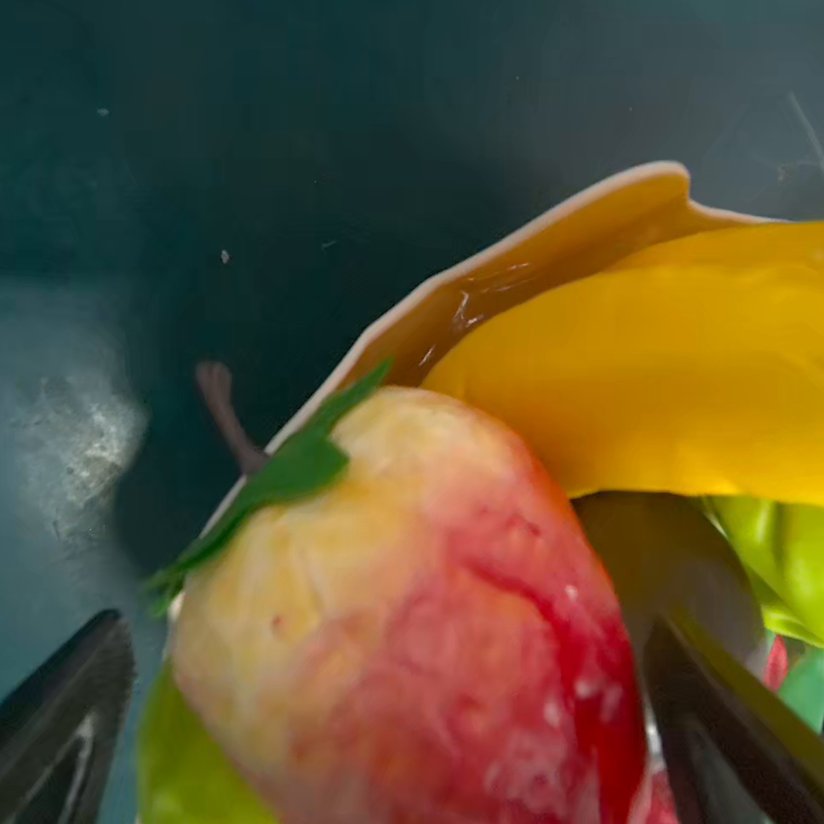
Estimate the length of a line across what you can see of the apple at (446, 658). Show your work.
True span: about 5.1 cm
Endpoints: (266, 805), (588, 543)
Span in the image = sqrt((588 - 266)^2 + (805 - 543)^2) = 415 px
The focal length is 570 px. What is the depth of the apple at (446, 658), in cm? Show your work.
Depth = focal length * true span / span in the image = 570 * 5.1 / 415 = 7.0 cm
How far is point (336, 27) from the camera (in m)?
0.138
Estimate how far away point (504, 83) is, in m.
0.163
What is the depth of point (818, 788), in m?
0.061
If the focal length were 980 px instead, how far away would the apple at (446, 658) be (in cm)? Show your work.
Depth = focal length * true span / span in the image = 980 * 5.1 / 415 = 12.0 cm
